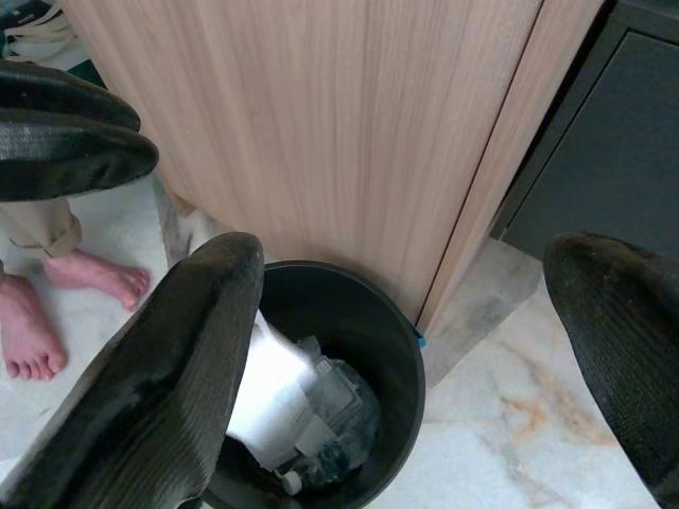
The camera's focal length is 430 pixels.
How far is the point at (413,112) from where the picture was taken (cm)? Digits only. 32.5
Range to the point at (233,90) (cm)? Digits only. 43.4
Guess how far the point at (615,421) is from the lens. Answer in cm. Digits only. 7.7
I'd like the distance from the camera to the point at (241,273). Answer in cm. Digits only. 8.2
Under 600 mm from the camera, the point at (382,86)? yes
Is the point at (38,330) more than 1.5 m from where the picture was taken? no
